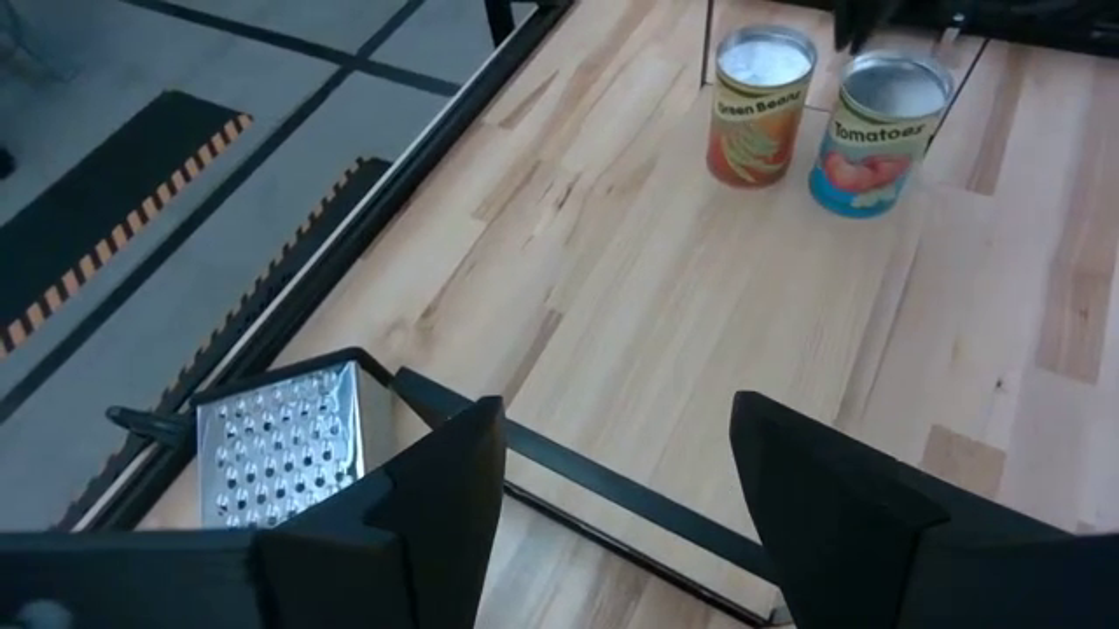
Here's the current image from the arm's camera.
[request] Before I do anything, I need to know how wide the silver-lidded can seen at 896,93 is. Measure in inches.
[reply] Close to 2.7 in.
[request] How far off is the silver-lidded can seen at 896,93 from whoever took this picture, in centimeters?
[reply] Maybe 36.3 cm.
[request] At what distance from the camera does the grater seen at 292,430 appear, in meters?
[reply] Around 0.377 m.
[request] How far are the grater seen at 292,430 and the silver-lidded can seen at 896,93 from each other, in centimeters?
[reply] Roughly 45.4 cm.
